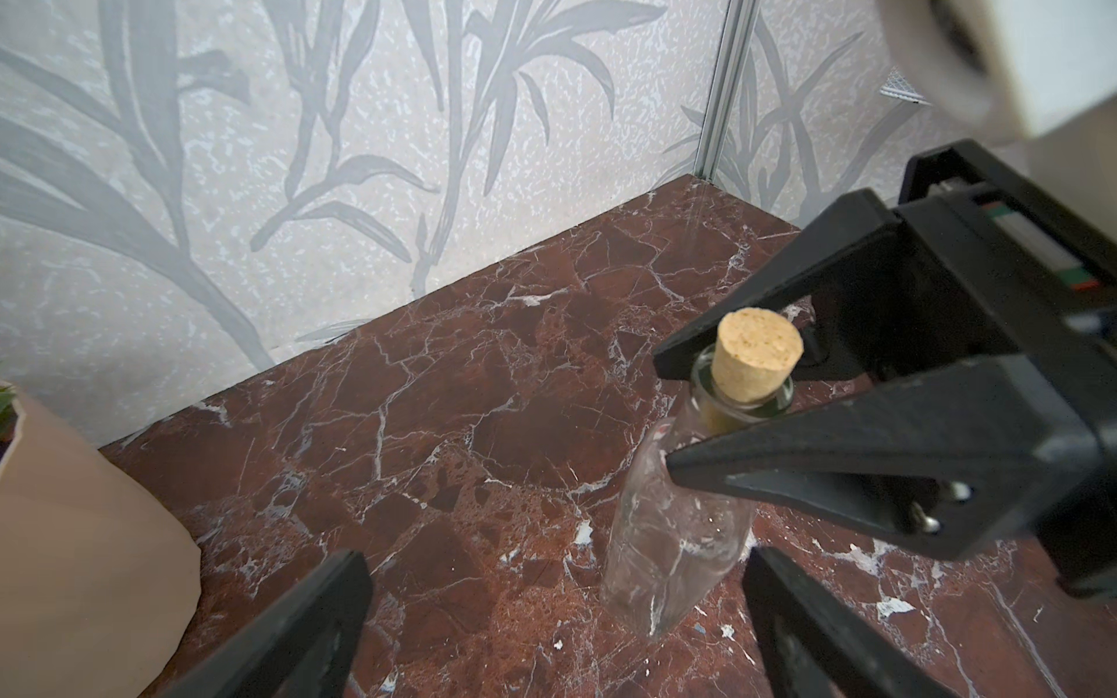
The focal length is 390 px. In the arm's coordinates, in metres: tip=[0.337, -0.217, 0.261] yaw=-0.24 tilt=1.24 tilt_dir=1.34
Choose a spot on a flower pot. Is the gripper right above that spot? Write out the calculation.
Flower pot: at (99, 556)
Going straight down, the gripper lands at: (568, 690)
Offset right in the picture ~ -0.280 m
Offset up in the picture ~ 0.051 m
Picture right, in the arm's axes = (cos(yaw), sin(yaw)) = (cos(-0.24), sin(-0.24)) = (0.971, -0.238)
Picture up, in the arm's axes = (-sin(yaw), cos(yaw)) = (0.238, 0.971)
Move = offset right * picture right + offset up * picture up = -0.280 * (0.971, -0.238) + 0.051 * (0.238, 0.971) = (-0.260, 0.116) m
New position = tip + move = (0.337, -0.217) + (-0.260, 0.116) = (0.077, -0.101) m
Distance to move = sqrt((-0.260)**2 + 0.116**2) = 0.285 m
Lined up (within 0.02 m)? 0.285 >= 0.02, so no
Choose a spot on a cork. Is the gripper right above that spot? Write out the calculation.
Cork: at (758, 350)
Going straight down, the gripper lands at: (568, 690)
Offset right in the picture ~ 0.057 m
Offset up in the picture ~ 0.045 m
Picture right, in the arm's axes = (cos(yaw), sin(yaw)) = (cos(-0.24), sin(-0.24)) = (0.971, -0.238)
Picture up, in the arm's axes = (-sin(yaw), cos(yaw)) = (0.238, 0.971)
Move = offset right * picture right + offset up * picture up = 0.057 * (0.971, -0.238) + 0.045 * (0.238, 0.971) = (0.066, 0.030) m
New position = tip + move = (0.337, -0.217) + (0.066, 0.030) = (0.403, -0.187) m
Distance to move = sqrt(0.066**2 + 0.030**2) = 0.072 m
Lined up (within 0.02 m)? 0.072 >= 0.02, so no
